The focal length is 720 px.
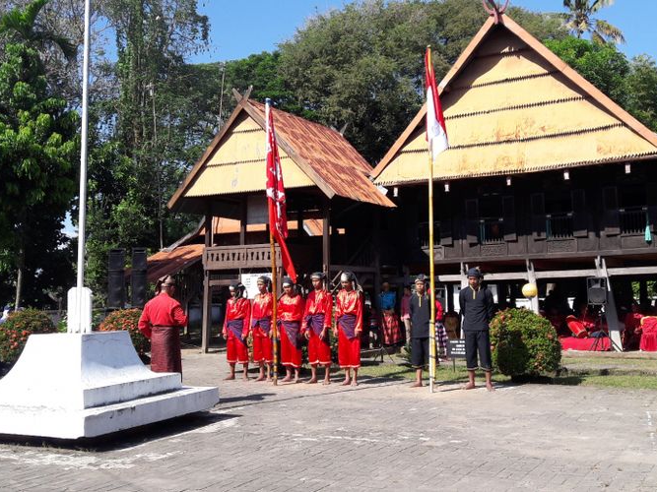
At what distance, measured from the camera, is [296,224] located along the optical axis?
27.2m

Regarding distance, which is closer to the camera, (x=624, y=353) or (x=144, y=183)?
(x=624, y=353)

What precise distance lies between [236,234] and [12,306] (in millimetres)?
10629

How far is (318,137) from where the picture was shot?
24545mm

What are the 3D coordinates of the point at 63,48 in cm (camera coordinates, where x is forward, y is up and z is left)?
(2427, 672, 902)

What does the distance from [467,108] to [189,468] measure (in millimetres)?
18142

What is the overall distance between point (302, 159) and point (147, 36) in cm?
1802

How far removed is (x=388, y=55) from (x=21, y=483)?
3565 centimetres

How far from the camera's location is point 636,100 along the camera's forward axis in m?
34.0

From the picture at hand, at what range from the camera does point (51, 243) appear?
3257 centimetres

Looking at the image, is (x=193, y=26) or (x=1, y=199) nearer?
(x=1, y=199)

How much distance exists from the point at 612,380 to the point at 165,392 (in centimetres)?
858

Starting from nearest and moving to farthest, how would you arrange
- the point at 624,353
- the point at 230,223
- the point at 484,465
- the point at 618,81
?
1. the point at 484,465
2. the point at 624,353
3. the point at 230,223
4. the point at 618,81

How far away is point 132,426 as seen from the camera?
7.99 metres

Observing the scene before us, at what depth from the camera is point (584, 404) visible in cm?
1009

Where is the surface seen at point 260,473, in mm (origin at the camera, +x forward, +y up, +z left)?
(6424, -2045, 610)

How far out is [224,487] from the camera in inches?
234

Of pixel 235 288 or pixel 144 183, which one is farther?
pixel 144 183

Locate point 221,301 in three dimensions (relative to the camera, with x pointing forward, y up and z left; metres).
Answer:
(39.62, -3.08, 5.95)

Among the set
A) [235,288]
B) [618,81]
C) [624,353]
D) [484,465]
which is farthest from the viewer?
[618,81]

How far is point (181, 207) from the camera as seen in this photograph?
2350cm

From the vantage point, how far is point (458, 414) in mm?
9406

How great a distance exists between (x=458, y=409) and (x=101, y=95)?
99.6 ft
